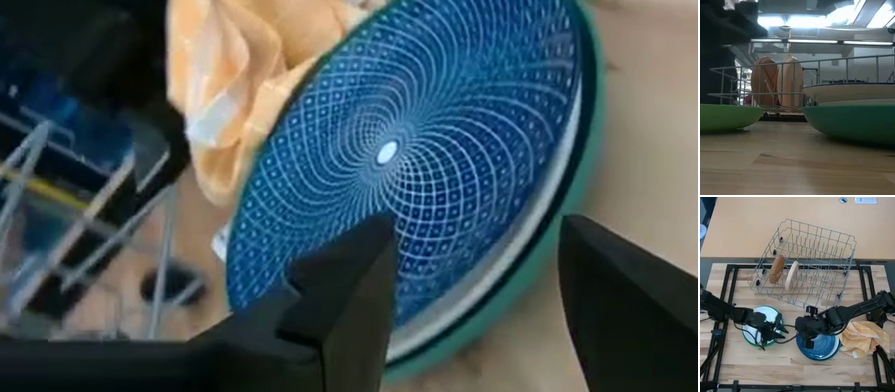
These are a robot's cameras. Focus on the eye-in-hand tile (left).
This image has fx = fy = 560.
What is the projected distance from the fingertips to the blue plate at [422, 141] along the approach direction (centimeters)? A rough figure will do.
Approx. 18 cm.
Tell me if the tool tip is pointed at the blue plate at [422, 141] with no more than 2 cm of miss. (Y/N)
N.
